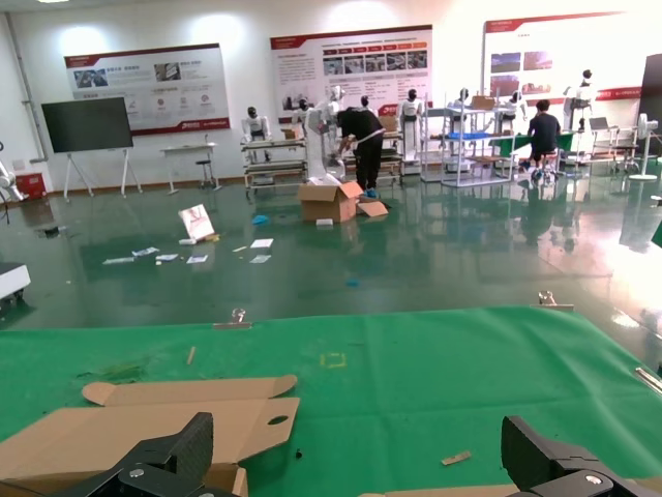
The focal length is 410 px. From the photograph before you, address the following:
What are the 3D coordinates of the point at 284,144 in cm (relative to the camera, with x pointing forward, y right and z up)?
(650.2, -77.4, 170.9)

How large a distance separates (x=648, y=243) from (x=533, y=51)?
142.37 inches

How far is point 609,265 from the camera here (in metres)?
2.888

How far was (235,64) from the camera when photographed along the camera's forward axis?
19.385 ft

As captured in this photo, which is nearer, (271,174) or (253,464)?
(253,464)

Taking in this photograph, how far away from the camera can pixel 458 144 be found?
19.714 ft

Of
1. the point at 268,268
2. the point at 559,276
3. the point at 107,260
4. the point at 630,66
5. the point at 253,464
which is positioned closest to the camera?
the point at 253,464

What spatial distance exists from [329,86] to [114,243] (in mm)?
3773

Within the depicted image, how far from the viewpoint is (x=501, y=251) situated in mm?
3458

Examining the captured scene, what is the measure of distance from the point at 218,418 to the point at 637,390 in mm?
529

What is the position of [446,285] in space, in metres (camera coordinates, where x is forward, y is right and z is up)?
(2.879, 0.803, -0.242)

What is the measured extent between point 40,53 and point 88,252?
11.901 ft

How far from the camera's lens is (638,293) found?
244.8 centimetres

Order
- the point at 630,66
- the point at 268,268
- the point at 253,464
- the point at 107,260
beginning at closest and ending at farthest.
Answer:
the point at 253,464, the point at 268,268, the point at 107,260, the point at 630,66

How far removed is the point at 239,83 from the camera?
598.8cm

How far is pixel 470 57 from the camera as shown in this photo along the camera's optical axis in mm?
5866

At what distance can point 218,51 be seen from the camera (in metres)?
5.807

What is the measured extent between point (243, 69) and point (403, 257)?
4131 mm

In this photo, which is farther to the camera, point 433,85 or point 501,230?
point 433,85

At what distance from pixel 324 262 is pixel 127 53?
4676 millimetres

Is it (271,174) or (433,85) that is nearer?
(433,85)

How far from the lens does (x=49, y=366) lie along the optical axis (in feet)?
2.198

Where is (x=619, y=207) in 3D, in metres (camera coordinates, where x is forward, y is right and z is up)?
(4.371, 3.115, 0.474)
